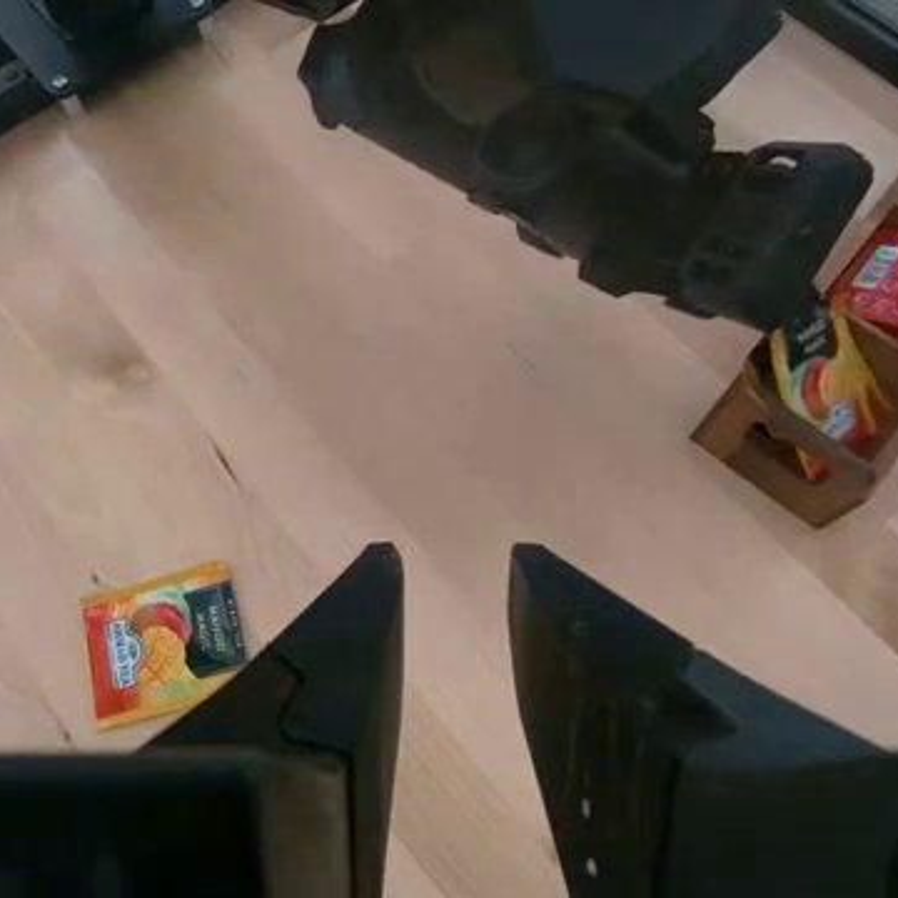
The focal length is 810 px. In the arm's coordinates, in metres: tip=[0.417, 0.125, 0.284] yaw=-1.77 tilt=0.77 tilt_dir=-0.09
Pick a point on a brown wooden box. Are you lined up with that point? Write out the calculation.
Brown wooden box: pixel (754, 432)
Spot straight below the gripper: (479, 730)
Offset right in the image ≈ 0.138 m
Offset up in the image ≈ 0.135 m
Image right, in the arm's axes = (cos(yaw), sin(yaw)) = (cos(-1.77), sin(-1.77)) = (-0.198, -0.980)
Image up, in the arm's axes = (-sin(yaw), cos(yaw)) = (0.980, -0.198)
Move = offset right · image right + offset up · image up = 0.138 · (-0.198, -0.980) + 0.135 · (0.980, -0.198) = (0.105, -0.162) m
Target = tip + move = (0.417, 0.125) + (0.105, -0.162) = (0.522, -0.037) m
Distance to move = √(0.105² + (-0.162)²) = 0.193 m
Lined up (within 0.02 m)? 0.193 ≥ 0.02, so no
